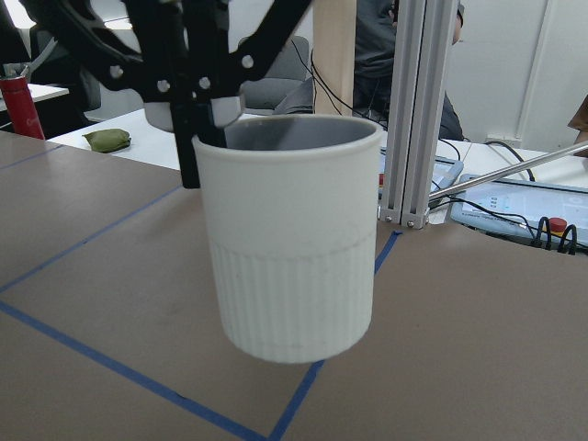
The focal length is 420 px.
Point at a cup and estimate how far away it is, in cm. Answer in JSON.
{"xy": [290, 187], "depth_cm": 17.6}
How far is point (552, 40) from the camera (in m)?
2.025
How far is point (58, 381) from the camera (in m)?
0.398
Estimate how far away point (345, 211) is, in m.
0.189
